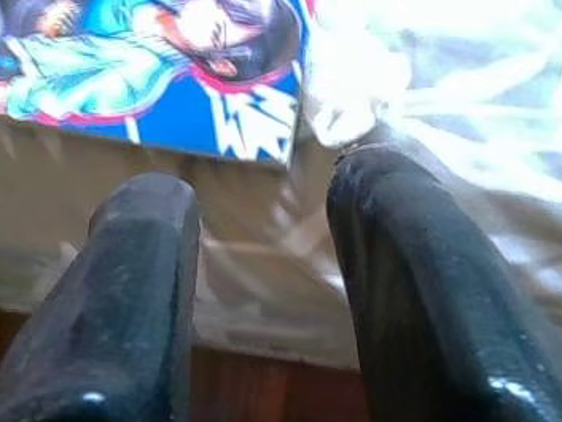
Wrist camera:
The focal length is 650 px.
how far away is point x=494, y=218 from the camera in this shot
Use centimeters. Leave out the unit.
28.8
how far away is point x=301, y=136 from the camera in this shot
Use centimeters. Leave out the unit.
27.5
how far away is point x=472, y=120 from the camera in this shot
Use centimeters. Leave out the unit.
28.2
